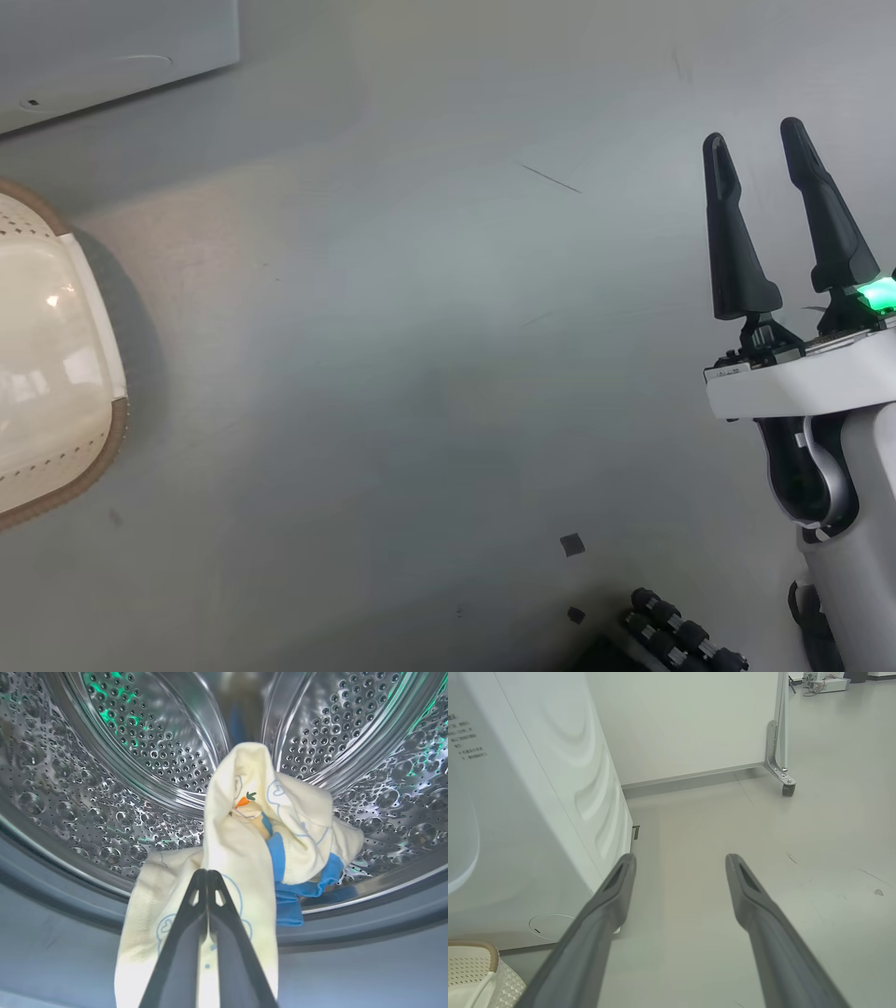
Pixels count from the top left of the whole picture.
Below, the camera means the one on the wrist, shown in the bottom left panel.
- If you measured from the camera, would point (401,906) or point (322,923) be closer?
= point (401,906)
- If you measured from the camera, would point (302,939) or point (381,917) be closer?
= point (381,917)
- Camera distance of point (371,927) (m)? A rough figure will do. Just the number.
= 0.16
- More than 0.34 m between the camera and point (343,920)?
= Nope
